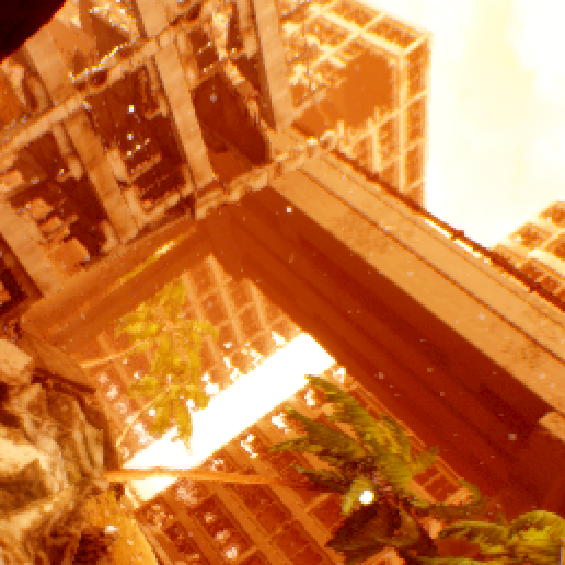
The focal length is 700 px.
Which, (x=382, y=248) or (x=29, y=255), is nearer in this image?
(x=29, y=255)

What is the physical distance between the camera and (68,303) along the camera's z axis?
39426 mm

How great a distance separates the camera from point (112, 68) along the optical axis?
19.2m

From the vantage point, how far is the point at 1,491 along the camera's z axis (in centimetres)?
823

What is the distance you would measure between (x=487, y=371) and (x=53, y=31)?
3951cm

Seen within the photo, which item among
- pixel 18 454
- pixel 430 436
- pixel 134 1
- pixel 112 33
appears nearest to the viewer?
pixel 18 454

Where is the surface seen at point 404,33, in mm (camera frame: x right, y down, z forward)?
(9256, -19657, 66517)

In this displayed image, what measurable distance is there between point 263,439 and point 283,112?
32.8 metres

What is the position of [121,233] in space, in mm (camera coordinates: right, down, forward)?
(-5142, -1481, 22361)

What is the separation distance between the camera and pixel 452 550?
2720 cm

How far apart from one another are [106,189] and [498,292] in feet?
53.6

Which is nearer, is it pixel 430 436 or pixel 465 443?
pixel 465 443

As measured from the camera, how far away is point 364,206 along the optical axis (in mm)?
33841

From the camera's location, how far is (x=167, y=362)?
4330cm

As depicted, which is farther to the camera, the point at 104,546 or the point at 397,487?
the point at 397,487

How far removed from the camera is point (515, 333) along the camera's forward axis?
28573mm

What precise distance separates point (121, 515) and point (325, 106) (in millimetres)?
53579

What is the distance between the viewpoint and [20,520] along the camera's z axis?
7.61 m

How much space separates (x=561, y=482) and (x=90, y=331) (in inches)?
1047

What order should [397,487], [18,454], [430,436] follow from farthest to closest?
[430,436] → [397,487] → [18,454]

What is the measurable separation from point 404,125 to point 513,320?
4415cm

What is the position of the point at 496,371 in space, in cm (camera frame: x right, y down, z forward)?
(794, 362, 2843)

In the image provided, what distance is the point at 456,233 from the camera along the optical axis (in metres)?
32.1
